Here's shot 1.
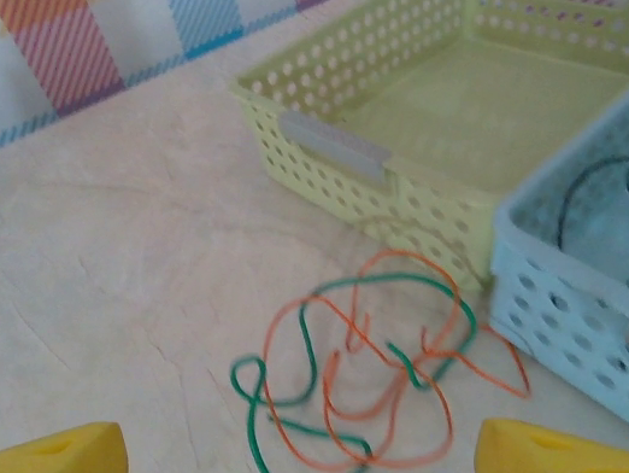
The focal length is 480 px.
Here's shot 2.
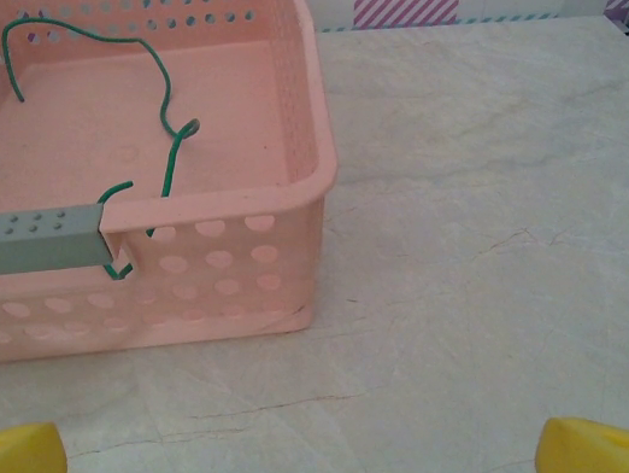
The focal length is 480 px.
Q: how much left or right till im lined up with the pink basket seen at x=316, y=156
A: About 5 mm right.
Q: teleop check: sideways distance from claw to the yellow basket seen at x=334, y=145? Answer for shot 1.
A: Close to 20 mm right.
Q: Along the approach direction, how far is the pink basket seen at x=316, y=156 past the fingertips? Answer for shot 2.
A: Looks like 73 mm.
